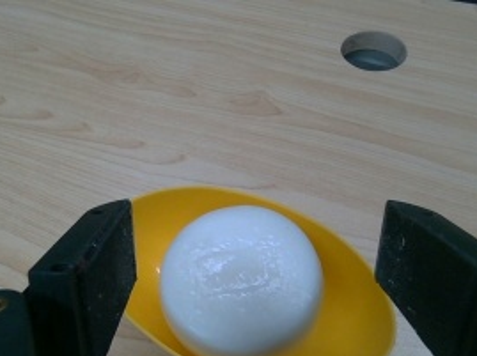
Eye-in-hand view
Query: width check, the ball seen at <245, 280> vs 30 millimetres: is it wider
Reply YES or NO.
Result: YES.
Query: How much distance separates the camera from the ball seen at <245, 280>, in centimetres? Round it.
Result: 15 centimetres.
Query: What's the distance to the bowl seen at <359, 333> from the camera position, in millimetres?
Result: 152 millimetres.
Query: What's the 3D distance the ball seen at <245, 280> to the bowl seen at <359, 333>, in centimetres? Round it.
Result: 5 centimetres.
